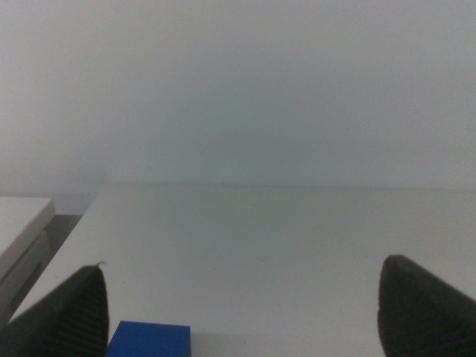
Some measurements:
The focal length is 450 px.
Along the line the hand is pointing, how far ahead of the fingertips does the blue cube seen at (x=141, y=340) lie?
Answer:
The axial distance from the jaws to the blue cube seen at (x=141, y=340) is 14.1 cm.
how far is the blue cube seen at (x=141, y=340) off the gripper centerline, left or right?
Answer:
The off-center distance of the blue cube seen at (x=141, y=340) from the gripper centerline is 6.3 cm left.
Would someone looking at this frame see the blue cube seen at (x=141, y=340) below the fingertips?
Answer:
Yes.
